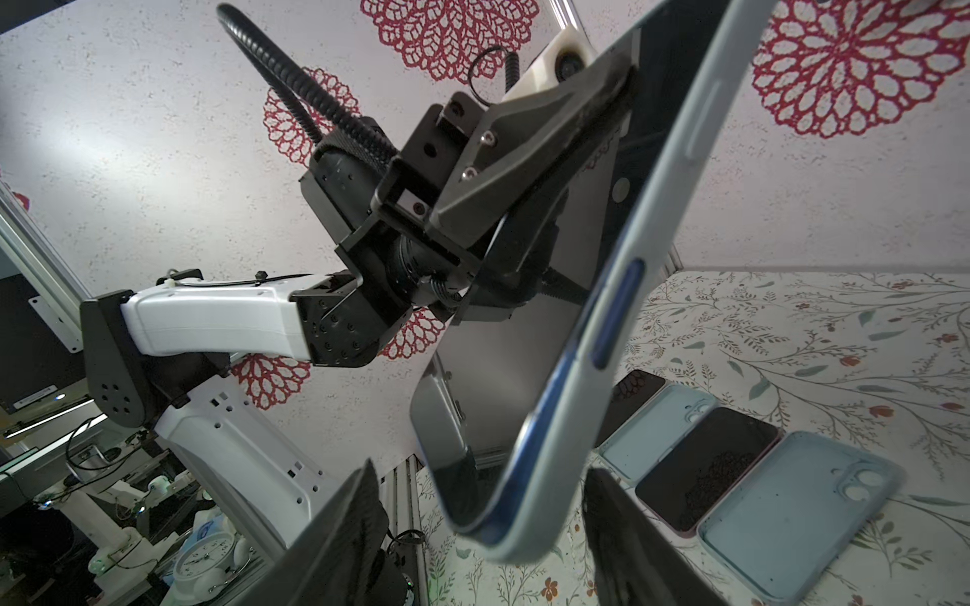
[request] Forward distance along the gripper's pointing direction, fingertips to the phone case at <799, 506>? Don't use digits.
[reply] twelve centimetres
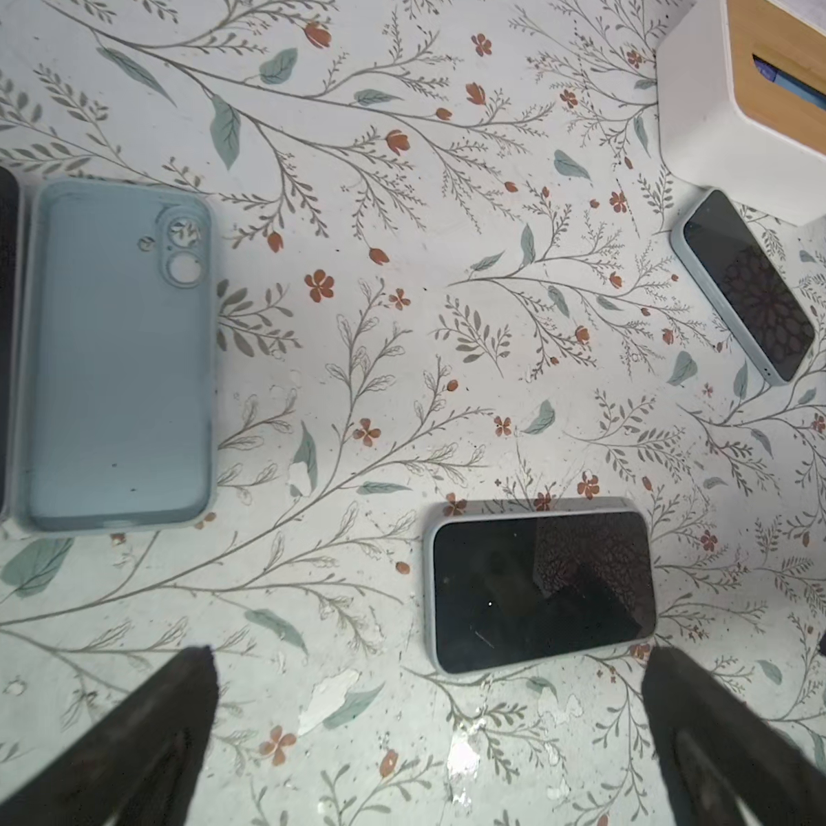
[request] Forward distance along the gripper's pointing direction, fingertips to the light blue phone case at <113, 445>? Don't use digits.
[reply] twelve centimetres
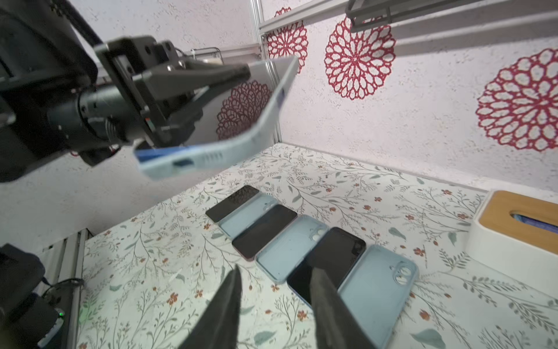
[request] Forward distance along the gripper's pointing direction, fingertips to the light blue phone case at <241, 218>? Don't use digits.
[reply] thirty-two centimetres
